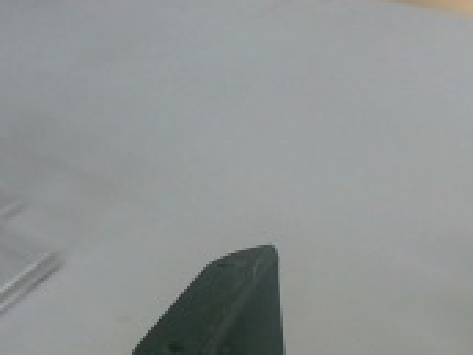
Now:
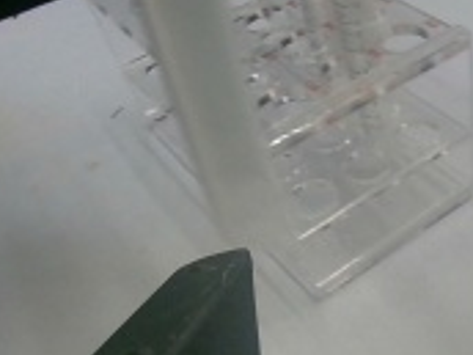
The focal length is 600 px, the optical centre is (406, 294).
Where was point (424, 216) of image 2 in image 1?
[5, 292]
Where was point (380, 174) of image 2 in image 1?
out of view
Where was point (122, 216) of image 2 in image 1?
out of view
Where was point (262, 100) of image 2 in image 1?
out of view
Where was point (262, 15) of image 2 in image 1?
out of view
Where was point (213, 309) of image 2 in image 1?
on the gripper
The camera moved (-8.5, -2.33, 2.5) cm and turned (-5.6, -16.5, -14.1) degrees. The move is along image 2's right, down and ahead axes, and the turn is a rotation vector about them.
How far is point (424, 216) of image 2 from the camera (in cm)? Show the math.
In image 1: (5, 292)
Lens distortion: small
Without the rotation = (5, 292) rotated by (5.6, 16.5, 14.1) degrees = (233, 171)
Parallax in x = 233 - 424 = -191 px
Pixels from centre = 233 - 406 = -173 px
Depth = (focal length * move right - pixels from centre * move ahead) / parallax = (600 * (-8.5) - (-173) * 2.5) / (-191) = (-5100 - (-432.5)) / (-191) = -4667.5 / (-191) = 24.4 cm
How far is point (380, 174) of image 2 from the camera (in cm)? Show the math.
In image 1: out of view, so can't triangulate
Estimated depth ~ 21.5 cm
